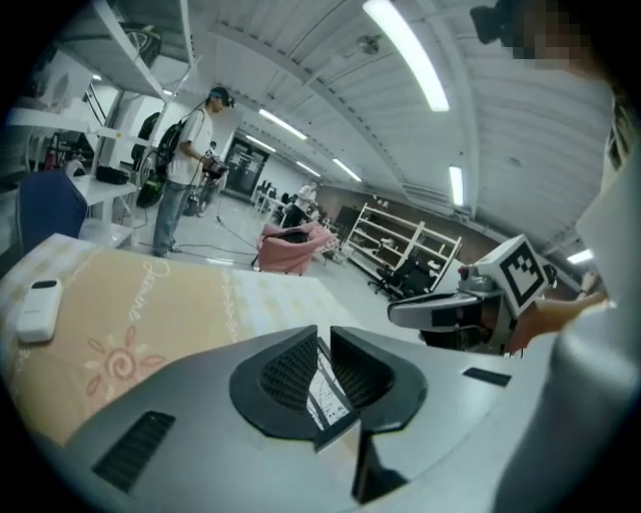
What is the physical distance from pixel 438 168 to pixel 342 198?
3.35 meters

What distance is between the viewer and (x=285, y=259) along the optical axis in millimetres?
1484

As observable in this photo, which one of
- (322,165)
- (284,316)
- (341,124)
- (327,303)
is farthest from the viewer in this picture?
(322,165)

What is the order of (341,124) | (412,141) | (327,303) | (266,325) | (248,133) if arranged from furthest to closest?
(248,133) → (341,124) → (412,141) → (327,303) → (266,325)

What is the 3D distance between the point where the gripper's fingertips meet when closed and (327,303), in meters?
0.33

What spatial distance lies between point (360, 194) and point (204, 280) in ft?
17.64

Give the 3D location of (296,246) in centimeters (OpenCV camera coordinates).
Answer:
(-24.6, -7.8, 145.1)

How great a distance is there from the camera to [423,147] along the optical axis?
205.3 cm

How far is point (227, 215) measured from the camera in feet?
10.90

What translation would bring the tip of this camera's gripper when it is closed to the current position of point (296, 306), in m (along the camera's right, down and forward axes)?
(-0.069, 0.070, 0.243)

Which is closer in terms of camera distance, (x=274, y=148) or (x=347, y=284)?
(x=347, y=284)

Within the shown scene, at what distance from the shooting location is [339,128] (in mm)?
2739

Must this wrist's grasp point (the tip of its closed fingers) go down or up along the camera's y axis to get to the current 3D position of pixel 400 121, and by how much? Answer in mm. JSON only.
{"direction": "up", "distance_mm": 2164}

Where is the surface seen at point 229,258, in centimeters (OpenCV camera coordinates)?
(-123.6, 4.0, 184.4)

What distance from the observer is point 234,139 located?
391.7 cm

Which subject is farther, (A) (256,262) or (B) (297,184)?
(B) (297,184)

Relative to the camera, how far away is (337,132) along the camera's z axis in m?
2.93

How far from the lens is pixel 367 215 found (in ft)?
15.48

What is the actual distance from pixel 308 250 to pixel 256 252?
1253 mm

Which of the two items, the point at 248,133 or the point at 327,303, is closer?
the point at 327,303

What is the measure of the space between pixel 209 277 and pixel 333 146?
4655 millimetres

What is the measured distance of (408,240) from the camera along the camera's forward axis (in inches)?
145.09

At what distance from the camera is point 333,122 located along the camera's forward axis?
2.60m

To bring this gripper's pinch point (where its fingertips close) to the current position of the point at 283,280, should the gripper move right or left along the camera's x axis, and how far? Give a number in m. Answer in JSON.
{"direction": "left", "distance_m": 0.121}

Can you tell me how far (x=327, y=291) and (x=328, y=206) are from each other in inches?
213.86

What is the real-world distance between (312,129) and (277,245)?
11.881 ft

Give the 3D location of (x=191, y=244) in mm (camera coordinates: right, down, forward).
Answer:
(-1700, -131, 1616)
